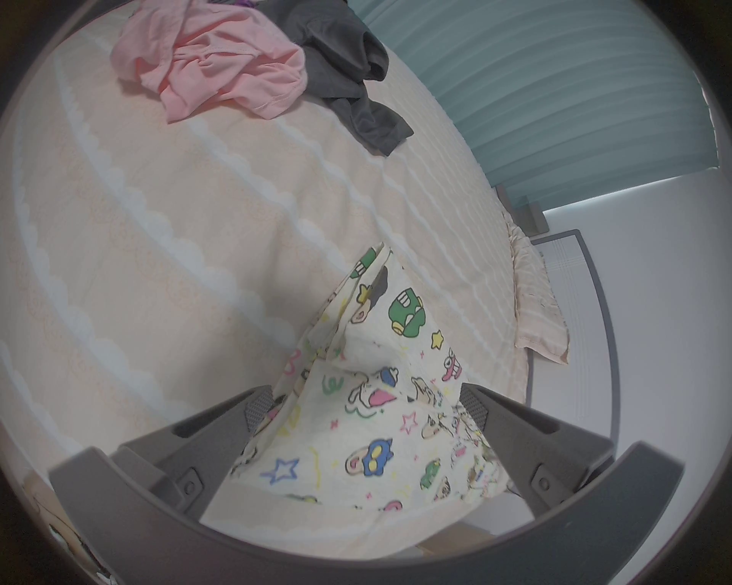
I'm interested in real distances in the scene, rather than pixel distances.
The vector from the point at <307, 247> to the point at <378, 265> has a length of 0.061 m.
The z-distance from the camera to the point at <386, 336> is 0.174 m.
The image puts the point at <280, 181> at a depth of 0.143 m.
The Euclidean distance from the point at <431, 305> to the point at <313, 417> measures 0.190 m.
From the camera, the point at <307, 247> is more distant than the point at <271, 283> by 0.022 m.
